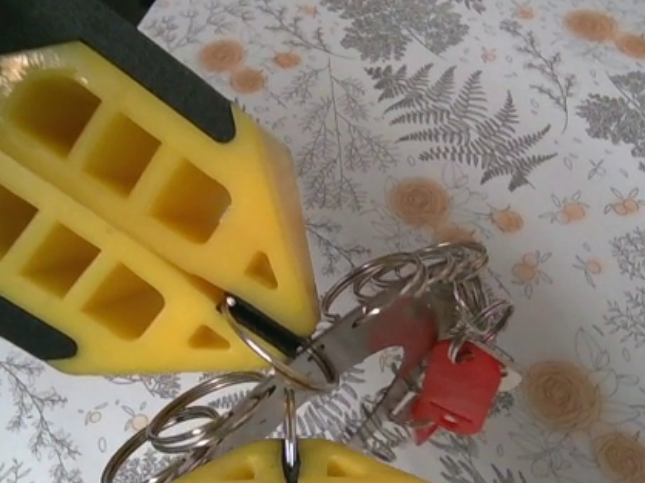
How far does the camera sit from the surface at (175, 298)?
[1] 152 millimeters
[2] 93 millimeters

2

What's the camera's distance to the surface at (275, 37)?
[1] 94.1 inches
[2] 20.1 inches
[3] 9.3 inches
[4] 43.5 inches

2

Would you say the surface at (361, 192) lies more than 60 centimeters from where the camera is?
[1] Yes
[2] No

2

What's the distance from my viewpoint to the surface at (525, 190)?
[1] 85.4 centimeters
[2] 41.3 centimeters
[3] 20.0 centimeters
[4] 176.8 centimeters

2

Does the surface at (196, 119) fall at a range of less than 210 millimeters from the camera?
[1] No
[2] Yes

2

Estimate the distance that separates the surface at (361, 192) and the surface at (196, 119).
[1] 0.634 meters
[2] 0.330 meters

2

